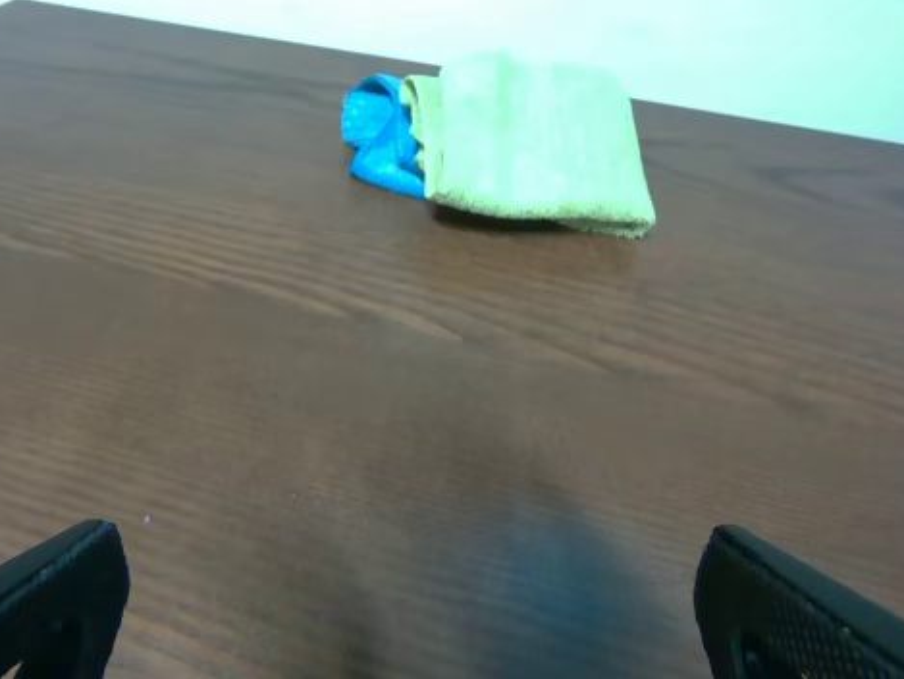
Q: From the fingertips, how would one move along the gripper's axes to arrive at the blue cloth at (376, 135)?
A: Left 0.8 inches, up 0.2 inches, forward 14.5 inches.
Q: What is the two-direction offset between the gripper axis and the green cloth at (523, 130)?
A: Right 2.8 inches, up 0.6 inches.
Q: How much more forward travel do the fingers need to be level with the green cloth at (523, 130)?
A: 12.8 inches.
